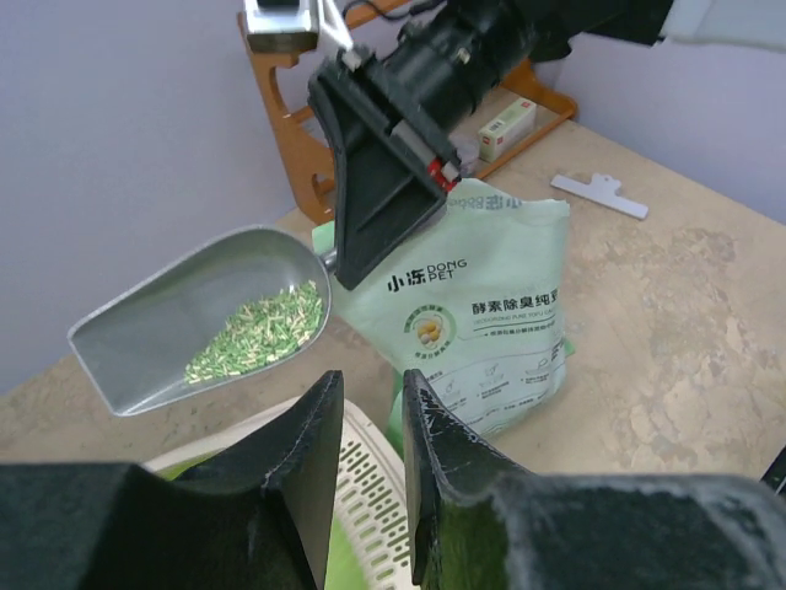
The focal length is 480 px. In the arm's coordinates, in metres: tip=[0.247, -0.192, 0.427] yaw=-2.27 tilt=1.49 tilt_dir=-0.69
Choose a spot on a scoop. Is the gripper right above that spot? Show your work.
Scoop: at (135, 344)
Spot straight below the gripper: (430, 574)
Gap right in the image ≈ -0.144 m
Gap up in the image ≈ 0.068 m
Image right, in the arm's axes = (cos(yaw), sin(yaw)) = (cos(-2.27), sin(-2.27)) = (-0.644, -0.765)
Image up, in the arm's axes = (-sin(yaw), cos(yaw)) = (0.765, -0.644)
Move = gap right × image right + gap up × image up = -0.144 × (-0.644, -0.765) + 0.068 × (0.765, -0.644) = (0.145, 0.066) m
Target = tip + move = (0.247, -0.192) + (0.145, 0.066) = (0.392, -0.126) m
Length of the move = √(0.145² + 0.066²) = 0.159 m
Lined up (within 0.02 m)? 0.159 ≥ 0.02, so no
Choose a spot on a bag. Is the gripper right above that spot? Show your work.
Bag: at (459, 306)
Spot straight below the gripper: (430, 574)
Gap right in the image ≈ 0.042 m
Gap up in the image ≈ 0.172 m
Image right, in the arm's axes = (cos(yaw), sin(yaw)) = (cos(-2.27), sin(-2.27)) = (-0.644, -0.765)
Image up, in the arm's axes = (-sin(yaw), cos(yaw)) = (0.765, -0.644)
Move = gap right × image right + gap up × image up = 0.042 × (-0.644, -0.765) + 0.172 × (0.765, -0.644) = (0.105, -0.143) m
Target = tip + move = (0.247, -0.192) + (0.105, -0.143) = (0.352, -0.335) m
Length of the move = √(0.105² + (-0.143)²) = 0.177 m
Lined up (within 0.02 m)? 0.177 ≥ 0.02, so no
